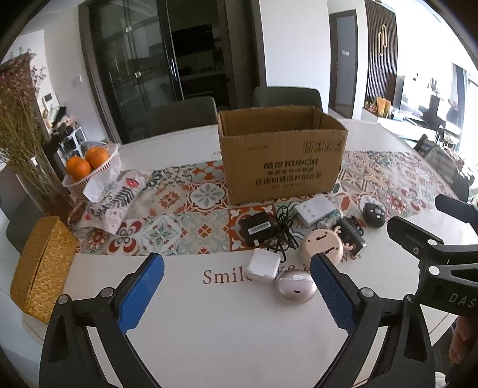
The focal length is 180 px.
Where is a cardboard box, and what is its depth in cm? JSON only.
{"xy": [279, 151], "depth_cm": 28.9}
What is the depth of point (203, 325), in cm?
21.9
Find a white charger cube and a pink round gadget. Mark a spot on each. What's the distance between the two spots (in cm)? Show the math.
White charger cube: at (263, 268), depth ≈ 24.7 cm
Pink round gadget: at (321, 240), depth ≈ 26.0 cm
Offset across the image ≈ 10.0 cm
Depth offset = 26.0 - 24.7 = 1.3 cm
Straight-line distance = √(offset across the image² + depth offset²) = √(10.0² + 1.3²) = 10.1 cm
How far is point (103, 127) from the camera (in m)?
1.36
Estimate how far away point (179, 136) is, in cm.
68.2
